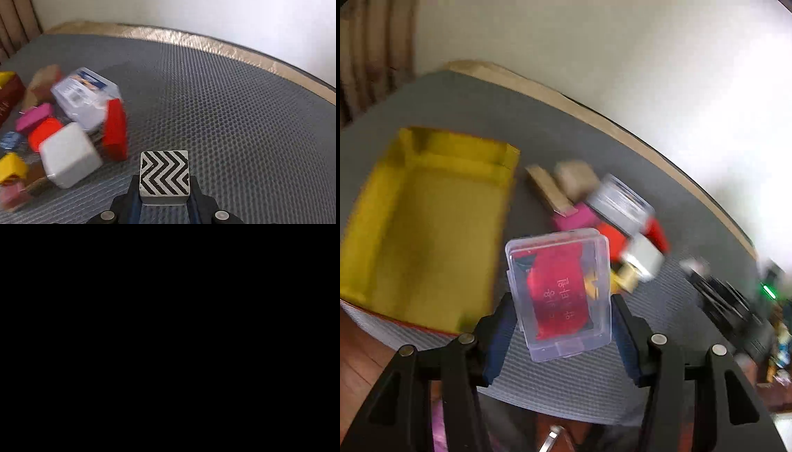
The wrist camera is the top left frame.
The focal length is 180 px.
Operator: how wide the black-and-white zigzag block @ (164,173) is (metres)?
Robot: 0.030 m.
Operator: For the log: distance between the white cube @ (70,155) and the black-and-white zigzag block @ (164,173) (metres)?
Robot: 0.096 m.
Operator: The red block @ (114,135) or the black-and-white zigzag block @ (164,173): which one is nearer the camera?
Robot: The black-and-white zigzag block.
